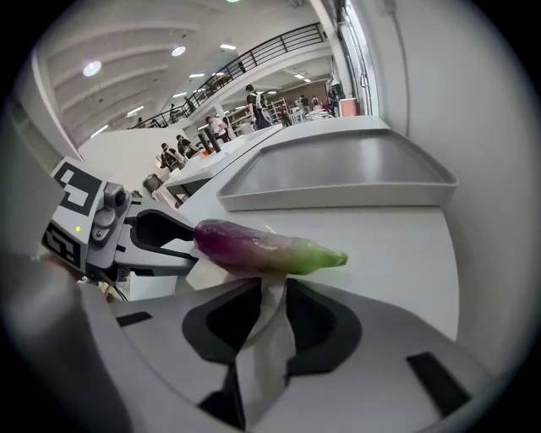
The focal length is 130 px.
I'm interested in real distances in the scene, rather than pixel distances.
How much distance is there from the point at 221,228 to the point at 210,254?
0.032 meters

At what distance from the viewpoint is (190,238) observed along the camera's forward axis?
0.608ft

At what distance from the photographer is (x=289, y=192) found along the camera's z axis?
155mm

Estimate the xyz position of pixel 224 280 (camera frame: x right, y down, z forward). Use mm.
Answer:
(-50, 66, 120)

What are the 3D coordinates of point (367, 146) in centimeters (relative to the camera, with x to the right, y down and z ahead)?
(19.1, -14.2, 20.3)

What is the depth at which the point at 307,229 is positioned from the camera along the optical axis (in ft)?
0.473

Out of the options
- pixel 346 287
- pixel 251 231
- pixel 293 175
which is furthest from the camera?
pixel 293 175

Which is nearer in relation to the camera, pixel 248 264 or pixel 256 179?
pixel 248 264

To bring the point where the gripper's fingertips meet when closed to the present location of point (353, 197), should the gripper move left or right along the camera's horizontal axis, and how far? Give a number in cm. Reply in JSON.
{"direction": "right", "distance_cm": 9.9}

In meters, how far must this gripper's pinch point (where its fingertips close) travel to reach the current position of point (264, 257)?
0.018

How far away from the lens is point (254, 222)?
0.603 ft

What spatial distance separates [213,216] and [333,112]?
4341 mm

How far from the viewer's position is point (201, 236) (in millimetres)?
138

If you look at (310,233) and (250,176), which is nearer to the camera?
(310,233)

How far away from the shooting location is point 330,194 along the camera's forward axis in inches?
5.43

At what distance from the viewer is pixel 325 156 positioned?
0.769ft

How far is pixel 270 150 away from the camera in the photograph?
35.8 cm

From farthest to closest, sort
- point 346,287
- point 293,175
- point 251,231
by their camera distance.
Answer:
point 293,175 → point 251,231 → point 346,287

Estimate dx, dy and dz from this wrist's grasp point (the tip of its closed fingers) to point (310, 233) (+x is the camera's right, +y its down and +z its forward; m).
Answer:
(0.049, -0.034, 0.032)

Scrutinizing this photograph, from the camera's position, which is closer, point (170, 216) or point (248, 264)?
point (248, 264)

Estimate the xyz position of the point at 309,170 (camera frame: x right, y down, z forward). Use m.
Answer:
(0.068, -0.085, 0.219)

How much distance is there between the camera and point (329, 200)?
0.144 metres

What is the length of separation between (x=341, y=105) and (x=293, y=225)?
3.735m

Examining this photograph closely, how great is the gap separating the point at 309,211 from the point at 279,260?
86mm

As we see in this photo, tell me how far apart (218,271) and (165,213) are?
0.120 meters

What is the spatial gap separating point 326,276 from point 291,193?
0.101m
